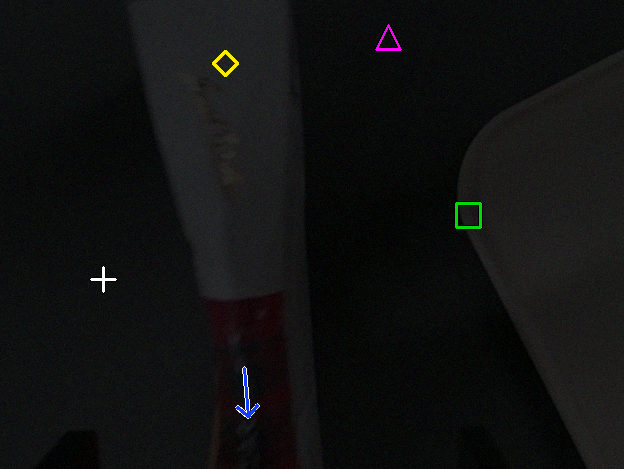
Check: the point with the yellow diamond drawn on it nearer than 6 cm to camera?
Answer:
No.
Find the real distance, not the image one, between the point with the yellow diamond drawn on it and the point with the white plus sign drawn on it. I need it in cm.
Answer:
14.8 cm.
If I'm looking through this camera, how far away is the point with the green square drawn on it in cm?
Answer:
24.4 cm.
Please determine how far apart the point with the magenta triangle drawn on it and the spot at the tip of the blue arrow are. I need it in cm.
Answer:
16.6 cm.
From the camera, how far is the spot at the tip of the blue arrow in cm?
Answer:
14.3 cm.
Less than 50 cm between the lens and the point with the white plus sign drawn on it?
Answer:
Yes.
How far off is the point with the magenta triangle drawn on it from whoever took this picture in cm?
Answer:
25.1 cm.
